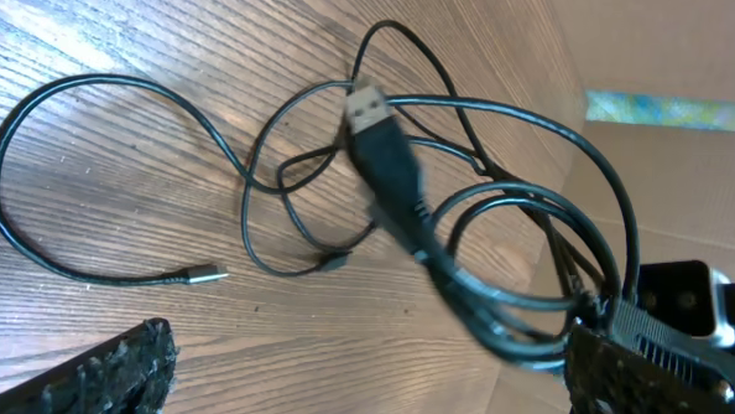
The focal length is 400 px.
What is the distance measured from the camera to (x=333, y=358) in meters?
0.425

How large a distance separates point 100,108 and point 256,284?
6.61 inches

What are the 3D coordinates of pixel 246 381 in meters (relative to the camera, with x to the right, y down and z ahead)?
(-0.103, 0.148, 0.346)

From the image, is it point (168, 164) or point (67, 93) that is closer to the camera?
point (67, 93)

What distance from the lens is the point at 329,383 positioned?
43.1 cm

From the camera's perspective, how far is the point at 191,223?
275 mm

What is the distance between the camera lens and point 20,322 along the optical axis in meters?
0.219

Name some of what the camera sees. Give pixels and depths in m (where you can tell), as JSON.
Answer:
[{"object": "silvery USB plug", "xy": [370, 107]}, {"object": "small plug", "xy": [202, 273], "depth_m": 0.287}]

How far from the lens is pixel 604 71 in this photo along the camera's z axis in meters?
0.724

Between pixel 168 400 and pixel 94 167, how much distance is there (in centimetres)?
17.8

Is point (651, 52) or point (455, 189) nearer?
point (455, 189)

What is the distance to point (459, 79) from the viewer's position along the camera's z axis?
471mm

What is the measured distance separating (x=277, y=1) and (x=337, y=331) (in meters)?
0.306

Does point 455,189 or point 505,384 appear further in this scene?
point 505,384

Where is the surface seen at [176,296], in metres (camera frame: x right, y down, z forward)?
(-0.132, 0.062, 0.280)

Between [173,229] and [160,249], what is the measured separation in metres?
0.015

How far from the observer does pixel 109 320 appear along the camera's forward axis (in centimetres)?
25.2

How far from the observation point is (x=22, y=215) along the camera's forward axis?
0.683 ft
